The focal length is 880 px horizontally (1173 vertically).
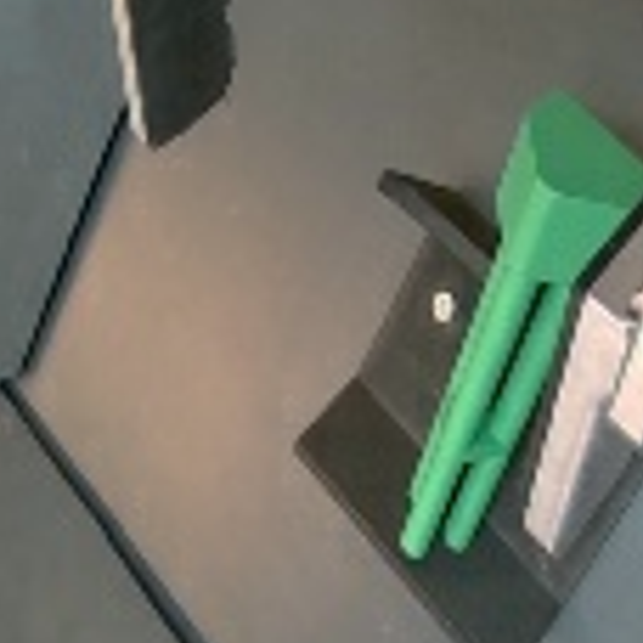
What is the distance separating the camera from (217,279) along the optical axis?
451mm

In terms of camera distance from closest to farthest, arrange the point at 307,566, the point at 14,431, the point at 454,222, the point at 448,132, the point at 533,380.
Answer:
the point at 533,380
the point at 454,222
the point at 448,132
the point at 307,566
the point at 14,431

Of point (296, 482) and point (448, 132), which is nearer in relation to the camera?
point (448, 132)

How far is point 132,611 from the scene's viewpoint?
18.20 inches

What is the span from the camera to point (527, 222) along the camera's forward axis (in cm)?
26.5

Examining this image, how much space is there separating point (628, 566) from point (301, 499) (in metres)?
0.155

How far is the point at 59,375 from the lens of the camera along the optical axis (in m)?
0.503

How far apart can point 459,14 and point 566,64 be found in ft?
0.165

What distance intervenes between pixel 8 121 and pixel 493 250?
0.865 feet

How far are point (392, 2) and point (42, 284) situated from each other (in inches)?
8.93

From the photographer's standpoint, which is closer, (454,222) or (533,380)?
(533,380)

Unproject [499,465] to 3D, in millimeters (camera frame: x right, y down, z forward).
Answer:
(68, 42, 337)

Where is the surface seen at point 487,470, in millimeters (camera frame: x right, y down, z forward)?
(64, 44, 339)

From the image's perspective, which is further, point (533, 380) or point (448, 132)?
point (448, 132)

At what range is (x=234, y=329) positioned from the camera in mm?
447

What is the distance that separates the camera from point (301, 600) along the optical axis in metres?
0.431

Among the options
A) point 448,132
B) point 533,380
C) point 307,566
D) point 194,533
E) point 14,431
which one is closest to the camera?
point 533,380

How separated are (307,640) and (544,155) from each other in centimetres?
23.8

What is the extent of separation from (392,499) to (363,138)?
0.410 ft

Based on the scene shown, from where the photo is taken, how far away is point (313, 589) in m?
0.428

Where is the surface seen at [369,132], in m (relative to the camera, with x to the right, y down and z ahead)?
(0.022, -0.064, 0.410)

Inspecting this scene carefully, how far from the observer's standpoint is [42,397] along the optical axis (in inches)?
20.09

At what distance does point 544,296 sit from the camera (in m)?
0.302
